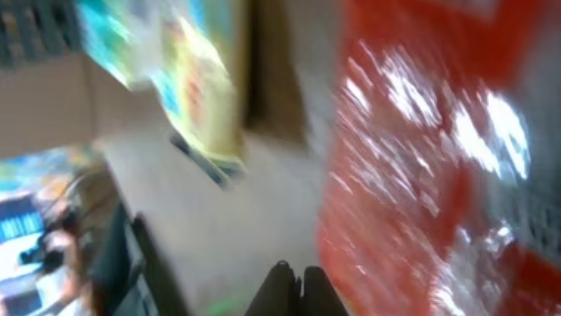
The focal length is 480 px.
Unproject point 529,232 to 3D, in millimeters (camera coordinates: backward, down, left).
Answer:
(-109, 17, -57)

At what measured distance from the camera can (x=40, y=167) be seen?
8.467 feet

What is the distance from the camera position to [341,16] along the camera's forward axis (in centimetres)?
15.2

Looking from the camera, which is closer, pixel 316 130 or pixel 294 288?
pixel 294 288

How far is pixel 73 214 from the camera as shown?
8.059 ft

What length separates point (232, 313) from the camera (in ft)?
1.190

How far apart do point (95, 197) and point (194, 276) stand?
2.160 metres

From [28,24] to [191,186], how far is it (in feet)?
0.745

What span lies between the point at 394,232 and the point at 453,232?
1.05 inches

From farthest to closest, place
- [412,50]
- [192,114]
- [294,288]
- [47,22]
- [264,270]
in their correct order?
[47,22] > [264,270] > [192,114] > [412,50] > [294,288]

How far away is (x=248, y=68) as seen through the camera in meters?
0.212

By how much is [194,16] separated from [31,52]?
0.327 metres

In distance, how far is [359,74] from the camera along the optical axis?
15.2 centimetres

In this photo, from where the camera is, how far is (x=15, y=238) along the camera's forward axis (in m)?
2.428

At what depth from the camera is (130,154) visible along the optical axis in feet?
2.039

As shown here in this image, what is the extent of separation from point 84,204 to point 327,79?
2506 mm

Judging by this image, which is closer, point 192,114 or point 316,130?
point 316,130

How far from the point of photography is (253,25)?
21.2 centimetres

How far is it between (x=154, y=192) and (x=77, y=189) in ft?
7.386

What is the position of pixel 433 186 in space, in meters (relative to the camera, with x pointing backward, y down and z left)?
(-0.134, 0.008, -0.043)

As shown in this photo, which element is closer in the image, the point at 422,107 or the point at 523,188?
the point at 523,188

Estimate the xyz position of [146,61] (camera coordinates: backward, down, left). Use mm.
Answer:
(-252, -51, 70)

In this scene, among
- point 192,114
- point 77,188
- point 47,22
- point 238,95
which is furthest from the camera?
point 77,188
